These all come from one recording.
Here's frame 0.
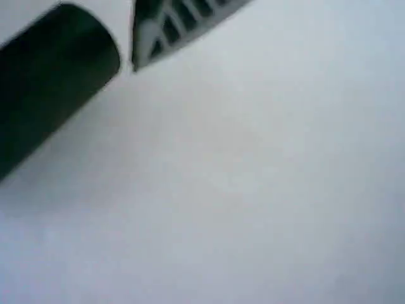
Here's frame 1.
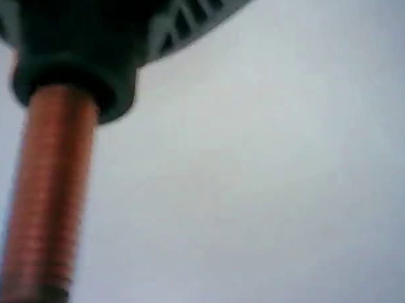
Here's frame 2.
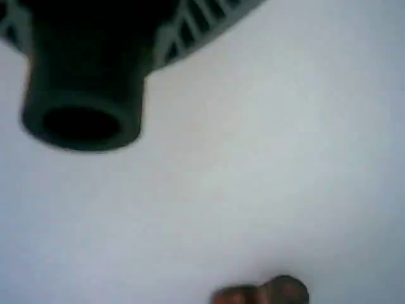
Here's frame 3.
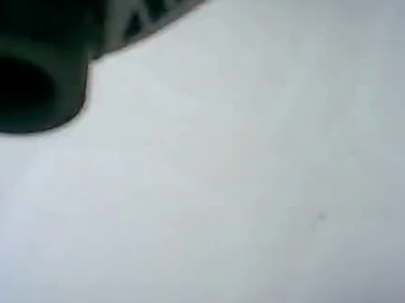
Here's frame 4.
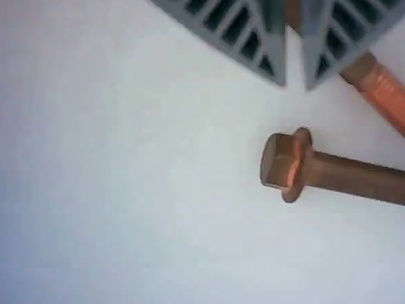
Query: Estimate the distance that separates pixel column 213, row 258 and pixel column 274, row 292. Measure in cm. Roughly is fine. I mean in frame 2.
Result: Somewhere around 4 cm.
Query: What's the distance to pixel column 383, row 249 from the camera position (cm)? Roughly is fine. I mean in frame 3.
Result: About 24 cm from the camera.
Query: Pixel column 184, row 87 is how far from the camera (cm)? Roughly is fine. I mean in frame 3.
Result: Maybe 23 cm.
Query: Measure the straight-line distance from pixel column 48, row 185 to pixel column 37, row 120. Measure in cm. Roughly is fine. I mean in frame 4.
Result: I get 4 cm.
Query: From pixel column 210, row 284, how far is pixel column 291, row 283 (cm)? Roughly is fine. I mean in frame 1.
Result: I'd say 5 cm.
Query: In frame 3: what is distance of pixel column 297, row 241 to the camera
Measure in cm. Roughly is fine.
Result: 24 cm from the camera.
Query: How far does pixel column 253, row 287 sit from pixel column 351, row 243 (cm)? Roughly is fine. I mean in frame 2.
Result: They're about 7 cm apart.
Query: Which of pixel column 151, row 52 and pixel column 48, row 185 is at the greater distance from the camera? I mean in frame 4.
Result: Pixel column 151, row 52 sits farther back.
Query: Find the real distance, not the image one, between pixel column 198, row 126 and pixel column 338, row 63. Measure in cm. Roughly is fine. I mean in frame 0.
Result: It comes to 8 cm.
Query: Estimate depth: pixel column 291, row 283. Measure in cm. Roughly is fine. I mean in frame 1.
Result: Close to 20 cm.
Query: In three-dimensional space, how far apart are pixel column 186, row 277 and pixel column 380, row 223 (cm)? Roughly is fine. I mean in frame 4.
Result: approx 11 cm
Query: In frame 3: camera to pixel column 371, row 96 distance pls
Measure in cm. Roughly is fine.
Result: About 24 cm from the camera.
